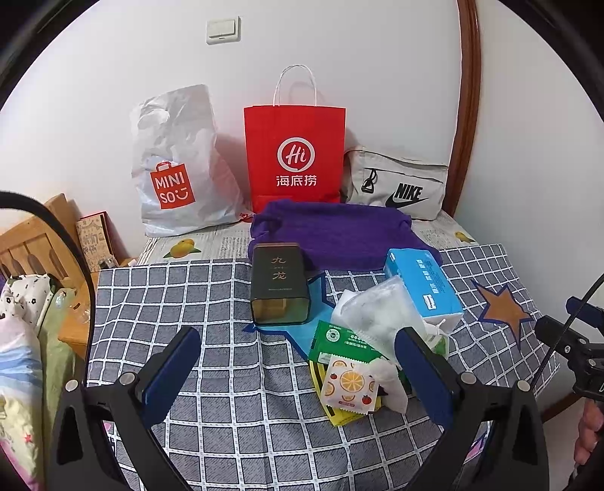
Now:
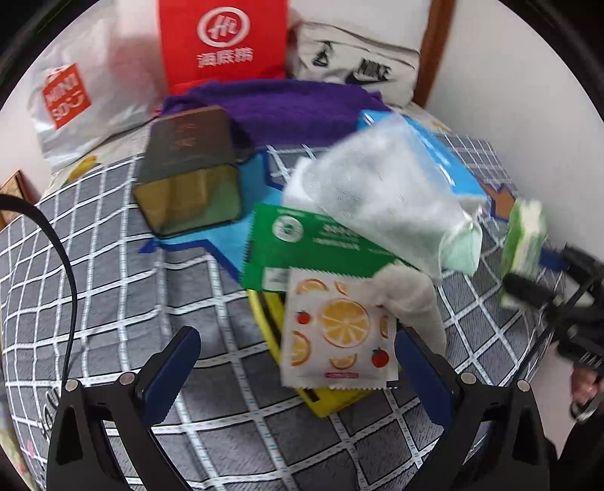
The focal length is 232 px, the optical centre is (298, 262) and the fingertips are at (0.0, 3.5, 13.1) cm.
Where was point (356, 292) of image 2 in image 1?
[360, 368]
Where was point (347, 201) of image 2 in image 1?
[363, 324]
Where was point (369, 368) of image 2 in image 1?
[360, 403]
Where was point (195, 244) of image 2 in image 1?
[278, 333]
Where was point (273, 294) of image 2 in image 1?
[321, 364]
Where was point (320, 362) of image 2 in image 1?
[337, 395]
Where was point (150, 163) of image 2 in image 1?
[259, 284]
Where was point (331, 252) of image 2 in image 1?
[352, 348]
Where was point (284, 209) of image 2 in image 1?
[332, 325]
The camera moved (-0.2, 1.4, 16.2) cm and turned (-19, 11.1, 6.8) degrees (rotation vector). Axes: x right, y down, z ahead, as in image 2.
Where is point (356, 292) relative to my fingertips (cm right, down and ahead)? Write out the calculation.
Same point in image 1: (360, 368)
Lens distortion: too large to triangulate
Depth by eye: about 13.2 cm
Right of the camera = (x - centre x) * depth / focal length = (356 - 298) * 13.2 / 232 = 3.3 cm
Down from the camera = (y - centre y) * depth / focal length = (292 - 262) * 13.2 / 232 = 1.7 cm
Offset = (right, down, depth) - fingertips = (3.3, 1.7, 13.2) - (0.0, 3.5, 13.1) = (3.3, -1.8, 0.1) cm
Between the fingers? maybe
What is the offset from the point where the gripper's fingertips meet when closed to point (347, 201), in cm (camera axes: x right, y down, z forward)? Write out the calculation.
Same point in image 1: (363, 324)
Lens distortion: too large to triangulate
Depth by eye: about 13.6 cm
Right of the camera: about 3.0 cm
Down from the camera: about -3.7 cm
Offset = (right, down, depth) - fingertips = (3.0, -3.7, 13.6) - (0.0, 3.5, 13.1) = (3.0, -7.2, 0.5) cm
Between the fingers? no
